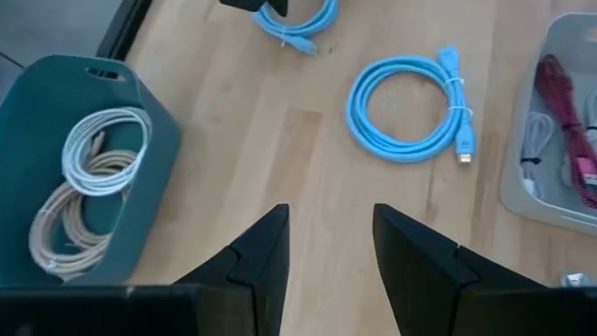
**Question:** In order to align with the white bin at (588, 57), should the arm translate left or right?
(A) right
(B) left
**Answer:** A

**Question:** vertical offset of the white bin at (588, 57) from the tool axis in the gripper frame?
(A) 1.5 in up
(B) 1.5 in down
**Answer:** A

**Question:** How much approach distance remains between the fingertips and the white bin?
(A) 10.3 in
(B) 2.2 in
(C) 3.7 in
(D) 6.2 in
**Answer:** A

